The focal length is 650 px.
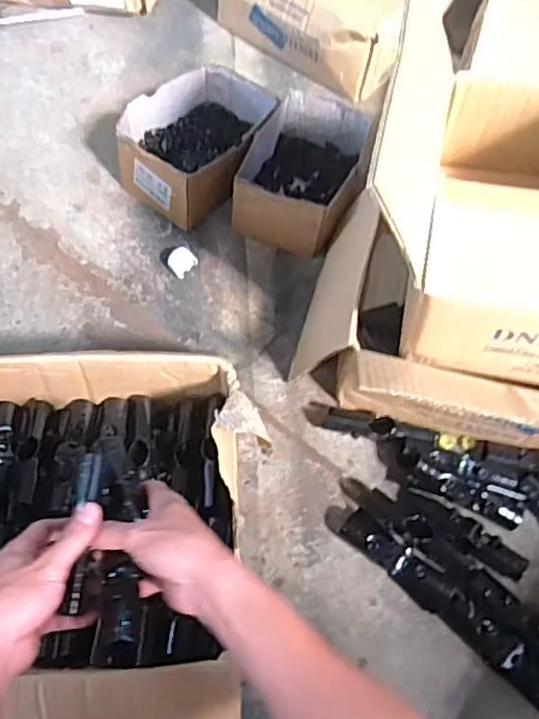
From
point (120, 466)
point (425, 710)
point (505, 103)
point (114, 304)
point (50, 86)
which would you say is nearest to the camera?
point (120, 466)

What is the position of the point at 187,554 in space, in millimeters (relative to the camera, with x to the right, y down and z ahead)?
(-59, 140, 462)

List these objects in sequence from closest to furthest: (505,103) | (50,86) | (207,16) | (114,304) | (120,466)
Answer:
(120,466)
(505,103)
(114,304)
(50,86)
(207,16)

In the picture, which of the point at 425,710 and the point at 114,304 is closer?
the point at 425,710

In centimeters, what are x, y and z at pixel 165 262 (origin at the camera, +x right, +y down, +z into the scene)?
(-14.4, -13.3, 89.6)

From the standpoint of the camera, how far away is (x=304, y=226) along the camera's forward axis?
34.20 inches

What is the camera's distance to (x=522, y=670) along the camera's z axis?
65.9 centimetres

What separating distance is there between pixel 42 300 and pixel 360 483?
0.48m

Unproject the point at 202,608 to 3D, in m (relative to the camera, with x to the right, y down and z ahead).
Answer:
(-0.048, 0.176, 0.452)

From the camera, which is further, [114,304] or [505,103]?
[114,304]

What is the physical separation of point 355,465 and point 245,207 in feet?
1.21

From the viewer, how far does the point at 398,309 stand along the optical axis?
74.0cm

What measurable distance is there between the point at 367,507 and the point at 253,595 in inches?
13.88

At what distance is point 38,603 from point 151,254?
0.56m

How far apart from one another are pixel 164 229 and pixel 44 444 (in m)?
0.38

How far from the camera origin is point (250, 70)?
1103 millimetres

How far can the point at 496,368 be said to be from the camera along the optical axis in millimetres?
683

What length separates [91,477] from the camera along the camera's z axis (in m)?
0.54

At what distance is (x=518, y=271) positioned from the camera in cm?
65.5

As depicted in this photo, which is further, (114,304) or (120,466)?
(114,304)

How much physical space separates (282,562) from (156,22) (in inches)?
37.47

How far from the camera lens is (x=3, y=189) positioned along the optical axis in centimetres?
95.1

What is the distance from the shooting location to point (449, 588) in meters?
0.70
